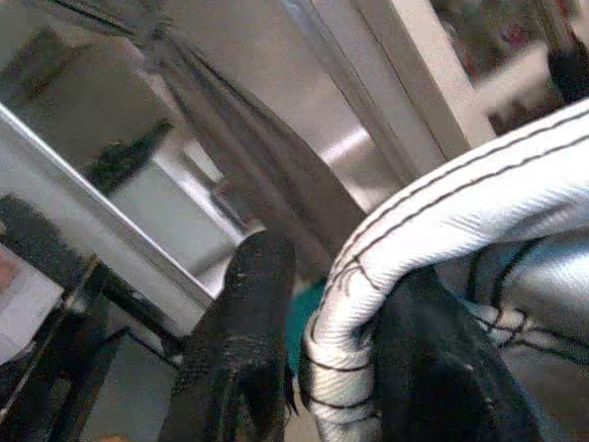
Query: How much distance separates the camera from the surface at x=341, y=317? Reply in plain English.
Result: About 7.7cm.
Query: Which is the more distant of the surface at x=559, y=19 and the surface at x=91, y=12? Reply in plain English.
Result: The surface at x=91, y=12 is further away.
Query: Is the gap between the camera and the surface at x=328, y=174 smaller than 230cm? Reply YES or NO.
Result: YES
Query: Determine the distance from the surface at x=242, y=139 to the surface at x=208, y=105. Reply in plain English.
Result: It's about 11.8cm.
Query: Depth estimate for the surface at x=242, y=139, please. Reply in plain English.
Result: Estimated at 105.3cm.
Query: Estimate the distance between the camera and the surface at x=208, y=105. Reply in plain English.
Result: 102.3cm from the camera.
